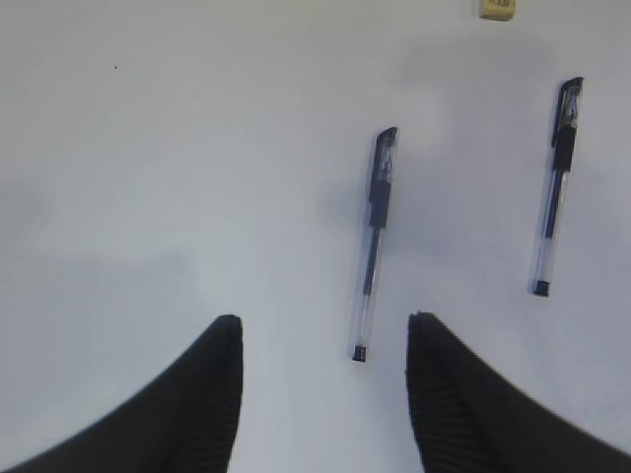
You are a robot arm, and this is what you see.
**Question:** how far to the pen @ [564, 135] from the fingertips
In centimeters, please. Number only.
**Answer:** 27.2

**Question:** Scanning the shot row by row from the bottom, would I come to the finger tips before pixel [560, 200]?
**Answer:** yes

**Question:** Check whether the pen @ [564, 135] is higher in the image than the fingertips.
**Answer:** yes

